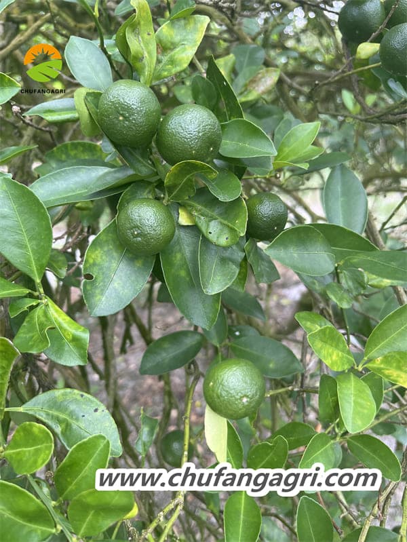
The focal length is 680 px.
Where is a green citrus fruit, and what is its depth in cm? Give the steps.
Position in the image: (129, 113)
Edge pixels: (118, 81), (140, 146)
Size in the image = √((140 - 118)² + (146 - 81)²) = 69 px
Real size ≈ 4.2 cm
Distance from the camera = focal length · real size / size in the image = 680 · 4.2 / 69 = 41.4 cm
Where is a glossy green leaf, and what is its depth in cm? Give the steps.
Position in the image: (73, 416)
Edge pixels: (8, 407), (118, 434)
Size in the image = √((118 - 8)² + (434 - 407)²) = 113 px
Real size ≈ 6.8 cm
Distance from the camera = focal length · real size / size in the image = 680 · 6.8 / 113 = 40.9 cm
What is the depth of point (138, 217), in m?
0.416
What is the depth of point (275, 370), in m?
0.520
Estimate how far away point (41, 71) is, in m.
0.578
